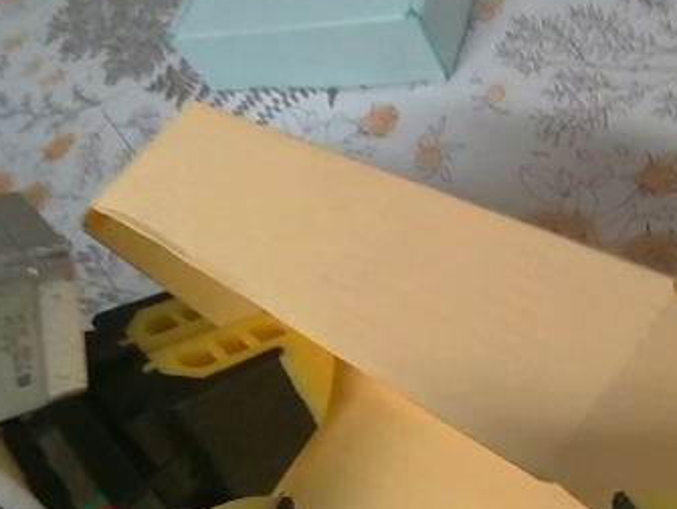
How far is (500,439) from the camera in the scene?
0.125 meters

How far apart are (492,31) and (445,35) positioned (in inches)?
1.10

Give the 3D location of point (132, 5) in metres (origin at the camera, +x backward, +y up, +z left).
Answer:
(-0.536, 0.165, 0.134)

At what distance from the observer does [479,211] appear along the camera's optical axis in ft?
0.501

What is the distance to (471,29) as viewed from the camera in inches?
14.82

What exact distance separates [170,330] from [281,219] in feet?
0.314

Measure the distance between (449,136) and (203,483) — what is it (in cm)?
18.7

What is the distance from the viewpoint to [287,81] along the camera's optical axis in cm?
41.5

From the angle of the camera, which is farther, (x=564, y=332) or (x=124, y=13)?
(x=124, y=13)

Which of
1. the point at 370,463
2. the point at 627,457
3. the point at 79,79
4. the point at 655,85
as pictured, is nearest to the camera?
the point at 627,457

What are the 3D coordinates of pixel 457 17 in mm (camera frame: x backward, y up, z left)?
(-366, 112, -56)

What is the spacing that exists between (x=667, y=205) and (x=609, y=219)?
2.3 centimetres

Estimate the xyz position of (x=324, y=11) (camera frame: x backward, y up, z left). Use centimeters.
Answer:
(-36.8, 11.3, 0.6)

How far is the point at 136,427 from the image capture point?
22.1 cm

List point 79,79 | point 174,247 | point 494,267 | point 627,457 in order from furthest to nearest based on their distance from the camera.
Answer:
point 79,79
point 174,247
point 494,267
point 627,457

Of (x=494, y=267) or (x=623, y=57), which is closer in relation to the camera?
(x=494, y=267)

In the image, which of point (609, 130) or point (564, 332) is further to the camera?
point (609, 130)

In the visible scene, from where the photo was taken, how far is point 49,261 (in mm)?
183

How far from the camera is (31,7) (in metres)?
0.603

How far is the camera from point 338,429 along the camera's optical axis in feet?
0.929

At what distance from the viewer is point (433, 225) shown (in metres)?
0.156

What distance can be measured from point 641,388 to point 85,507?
0.142 metres

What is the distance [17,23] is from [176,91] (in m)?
0.207
